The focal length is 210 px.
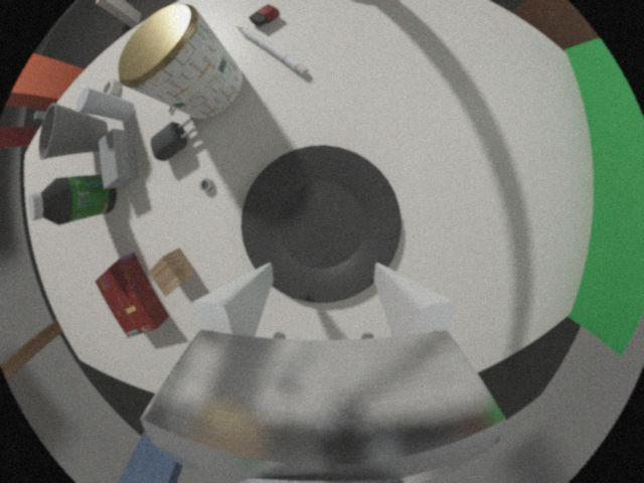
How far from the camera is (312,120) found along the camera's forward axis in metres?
0.183

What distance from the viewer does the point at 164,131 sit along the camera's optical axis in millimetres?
153

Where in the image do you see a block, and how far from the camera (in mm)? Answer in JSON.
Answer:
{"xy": [118, 158], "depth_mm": 150}

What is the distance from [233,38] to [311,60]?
102 mm

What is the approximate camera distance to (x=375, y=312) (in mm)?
236

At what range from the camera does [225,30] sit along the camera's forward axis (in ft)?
0.479

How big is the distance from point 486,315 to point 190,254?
417 mm

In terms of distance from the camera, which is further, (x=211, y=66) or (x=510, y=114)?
(x=510, y=114)

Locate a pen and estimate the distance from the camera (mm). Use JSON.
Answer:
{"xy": [274, 50], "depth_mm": 153}

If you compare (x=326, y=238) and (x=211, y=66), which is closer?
(x=211, y=66)

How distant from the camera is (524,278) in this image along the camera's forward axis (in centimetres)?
23.6

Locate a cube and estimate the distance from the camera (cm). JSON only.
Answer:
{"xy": [171, 271], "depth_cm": 18.2}

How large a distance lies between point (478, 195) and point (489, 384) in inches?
103.43

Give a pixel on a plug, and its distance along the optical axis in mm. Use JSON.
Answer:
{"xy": [170, 140], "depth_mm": 157}

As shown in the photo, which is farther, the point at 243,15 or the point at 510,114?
the point at 510,114

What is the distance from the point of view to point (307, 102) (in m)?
0.178

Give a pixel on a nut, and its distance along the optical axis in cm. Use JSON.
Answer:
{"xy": [209, 184], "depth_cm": 18.9}

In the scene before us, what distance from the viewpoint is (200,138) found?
18.2 cm

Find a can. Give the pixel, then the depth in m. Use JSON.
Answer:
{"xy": [184, 68], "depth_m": 0.088}

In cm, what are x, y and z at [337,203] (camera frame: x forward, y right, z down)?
(20.0, 1.5, -3.6)

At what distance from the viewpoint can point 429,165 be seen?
195mm

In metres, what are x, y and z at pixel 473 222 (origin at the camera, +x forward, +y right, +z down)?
(0.211, 0.181, -0.022)

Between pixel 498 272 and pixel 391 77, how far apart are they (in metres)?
0.285
